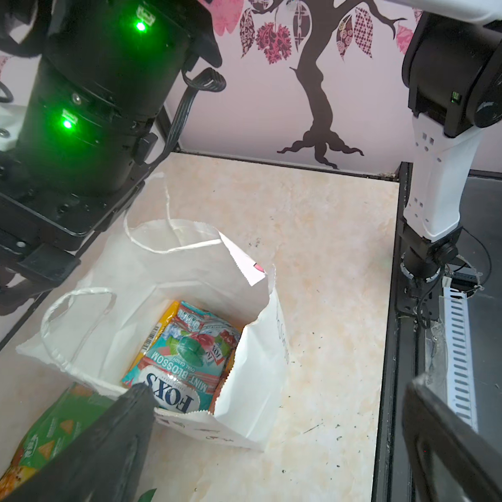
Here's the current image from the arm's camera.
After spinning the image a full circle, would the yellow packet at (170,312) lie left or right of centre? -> left
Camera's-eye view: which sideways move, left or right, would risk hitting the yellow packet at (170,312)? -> left
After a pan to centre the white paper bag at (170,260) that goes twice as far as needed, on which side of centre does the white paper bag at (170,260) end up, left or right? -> right
